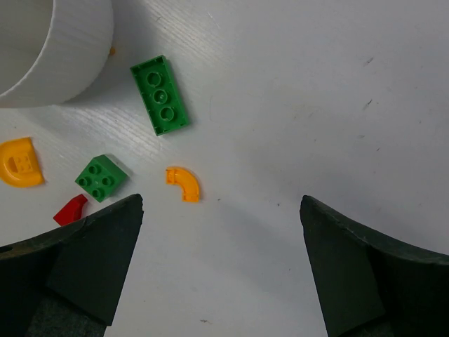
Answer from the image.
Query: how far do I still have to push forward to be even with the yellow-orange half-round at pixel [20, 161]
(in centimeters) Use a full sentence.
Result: The fingertips would come level with the yellow-orange half-round at pixel [20, 161] after a forward move of 9.4 centimeters.
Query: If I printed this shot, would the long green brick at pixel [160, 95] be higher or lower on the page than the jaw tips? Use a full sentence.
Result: The long green brick at pixel [160, 95] is higher in the shot.
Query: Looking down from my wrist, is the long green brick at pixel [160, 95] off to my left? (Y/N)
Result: Y
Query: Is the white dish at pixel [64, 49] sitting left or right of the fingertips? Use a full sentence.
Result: With the gripper as reference, the white dish at pixel [64, 49] sits to the left.
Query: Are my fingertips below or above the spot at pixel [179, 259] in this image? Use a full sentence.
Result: In the image, the fingertips are above the spot at pixel [179, 259].
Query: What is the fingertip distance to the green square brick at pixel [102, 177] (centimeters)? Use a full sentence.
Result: The gap from the gripper tips to the green square brick at pixel [102, 177] is around 15.3 centimeters.
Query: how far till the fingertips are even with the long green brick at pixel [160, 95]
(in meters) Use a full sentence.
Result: Only counting the approach direction, the long green brick at pixel [160, 95] is forward of the fingertip plane by 0.128 meters.
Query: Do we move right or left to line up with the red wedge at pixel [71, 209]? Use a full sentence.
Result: In this image, the red wedge at pixel [71, 209] sits on the gripper's left.
